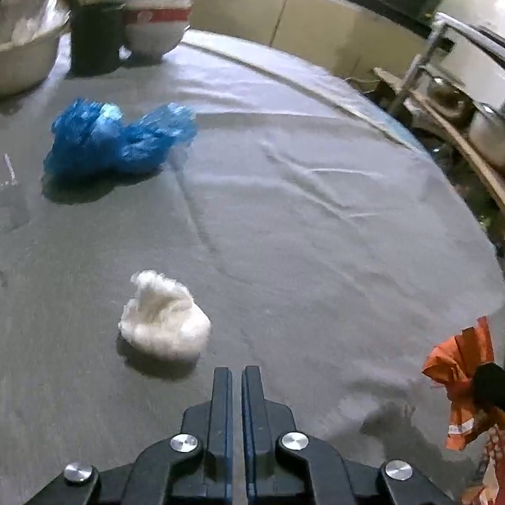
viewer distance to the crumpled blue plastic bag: 23.5 cm.
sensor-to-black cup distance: 32.5 cm.
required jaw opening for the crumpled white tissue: 5.2 cm.
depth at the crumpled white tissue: 18.1 cm.
